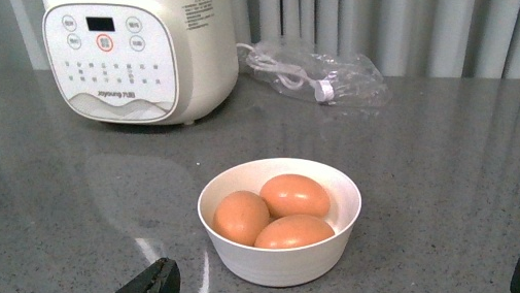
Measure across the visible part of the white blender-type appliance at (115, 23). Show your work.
Physical size ≈ 21.3 cm
Endpoints: (44, 30), (230, 12)
Size in pixels = √((230 - 44)² + (30 - 12)²) = 187 px
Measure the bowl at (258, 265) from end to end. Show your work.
Physical size ≈ 11.1 cm
Endpoints: (202, 222), (354, 222)
Size in pixels = 354 - 202 = 152 px
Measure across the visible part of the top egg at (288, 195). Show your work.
Physical size ≈ 5.4 cm
Endpoints: (260, 195), (327, 195)
Size in pixels = 327 - 260 = 67 px
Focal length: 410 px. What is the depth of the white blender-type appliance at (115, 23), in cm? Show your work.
Distance from the camera = focal length × physical size / size in pixels = 410 × 21.3 / 187 = 46.7 cm
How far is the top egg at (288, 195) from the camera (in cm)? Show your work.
Distance from the camera = focal length × physical size / size in pixels = 410 × 5.4 / 67 = 33.0 cm
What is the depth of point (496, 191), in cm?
40.0
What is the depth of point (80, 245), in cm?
32.6
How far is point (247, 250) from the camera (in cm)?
25.6
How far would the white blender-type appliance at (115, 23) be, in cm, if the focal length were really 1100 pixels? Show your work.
Distance from the camera = focal length × physical size / size in pixels = 1100 × 21.3 / 187 = 125.3 cm
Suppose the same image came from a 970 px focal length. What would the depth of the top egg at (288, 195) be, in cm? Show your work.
Distance from the camera = focal length × physical size / size in pixels = 970 × 5.4 / 67 = 78.2 cm
